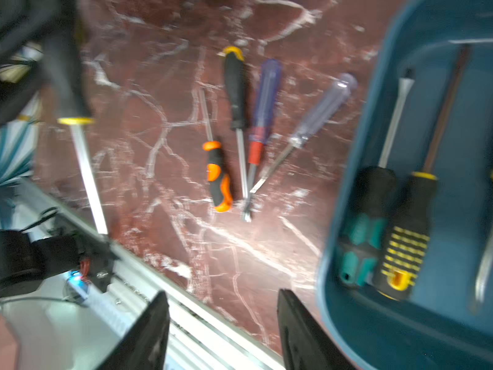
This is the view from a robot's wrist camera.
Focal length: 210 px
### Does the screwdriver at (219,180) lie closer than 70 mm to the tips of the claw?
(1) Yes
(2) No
2

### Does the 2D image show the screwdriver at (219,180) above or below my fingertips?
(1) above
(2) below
1

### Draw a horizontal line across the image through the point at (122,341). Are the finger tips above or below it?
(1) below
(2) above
2

